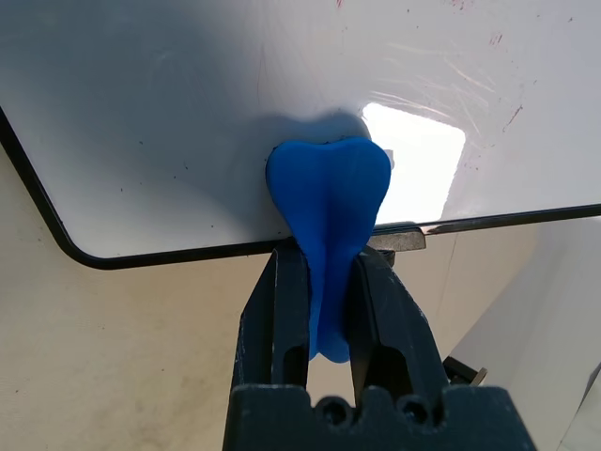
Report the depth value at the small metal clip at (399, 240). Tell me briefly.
It's about 132 mm away.
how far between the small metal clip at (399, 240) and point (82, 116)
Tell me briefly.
About 106 mm, straight-line.
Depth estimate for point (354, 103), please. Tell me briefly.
I'd estimate 104 mm.
